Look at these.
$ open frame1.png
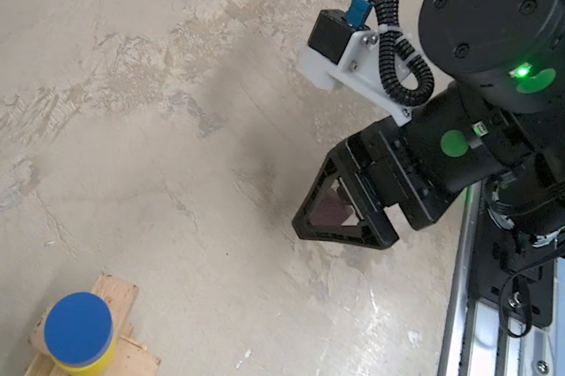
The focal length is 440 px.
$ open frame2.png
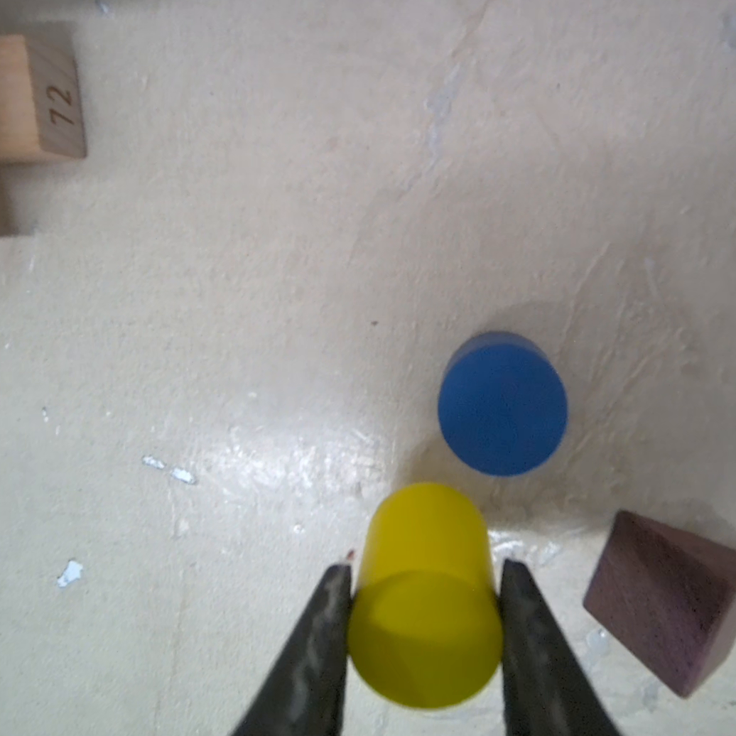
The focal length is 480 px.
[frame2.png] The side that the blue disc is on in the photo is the right.
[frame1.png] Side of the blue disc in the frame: left.
